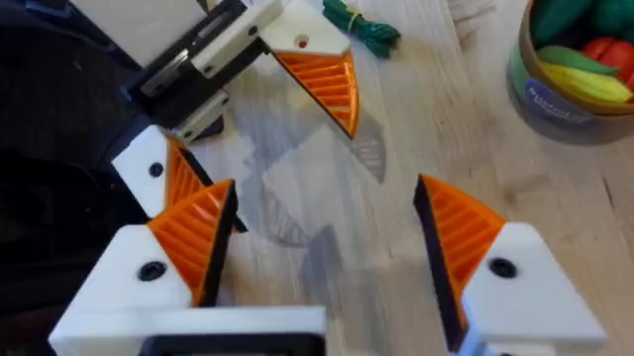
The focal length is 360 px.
From this vantage point, how far off is the small dark-green vegetable at (362, 23)?
Options: 0.399 m | 0.565 m | 0.282 m
Answer: 0.399 m
Give me the range from the camera to the spot at pixel (327, 136).
Options: 0.849 m | 0.414 m
Answer: 0.414 m
nearer the camera? the spot at pixel (110, 122) or the spot at pixel (372, 57)
Options: the spot at pixel (110, 122) | the spot at pixel (372, 57)
Answer: the spot at pixel (372, 57)
